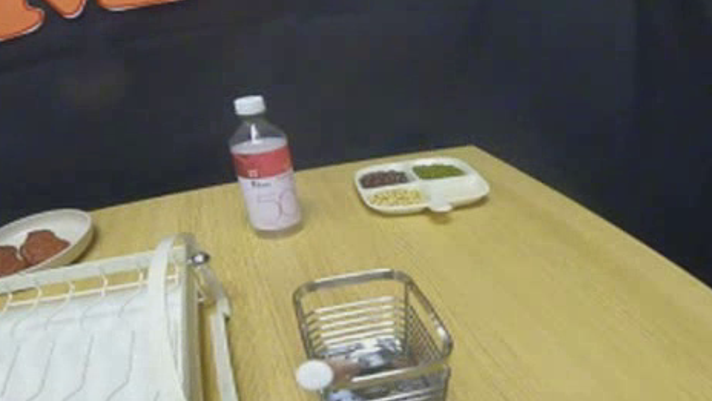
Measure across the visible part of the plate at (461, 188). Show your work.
True span ≈ 15.7 cm
Edge pixels: (359, 193), (481, 176)
Span in the image = √((481 − 359)² + (193 − 176)²) = 123 px
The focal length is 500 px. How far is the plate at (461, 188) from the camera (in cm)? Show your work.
Depth = focal length × true span ÷ span in the image = 500 × 15.7 ÷ 123 = 63.8 cm
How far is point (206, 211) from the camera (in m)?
0.64
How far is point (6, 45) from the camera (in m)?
0.57
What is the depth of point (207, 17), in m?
0.62
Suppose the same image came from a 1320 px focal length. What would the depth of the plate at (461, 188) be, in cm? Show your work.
Depth = focal length × true span ÷ span in the image = 1320 × 15.7 ÷ 123 = 168.5 cm
